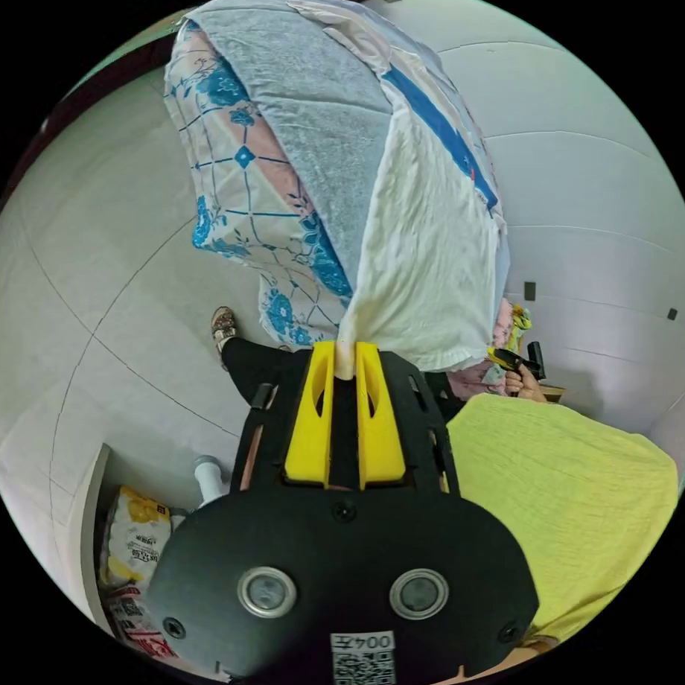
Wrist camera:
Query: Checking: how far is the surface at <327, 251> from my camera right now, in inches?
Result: That's 8.1 inches.
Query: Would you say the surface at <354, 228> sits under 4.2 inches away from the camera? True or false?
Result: false
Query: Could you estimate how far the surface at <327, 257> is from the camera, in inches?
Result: It's about 8.2 inches away.
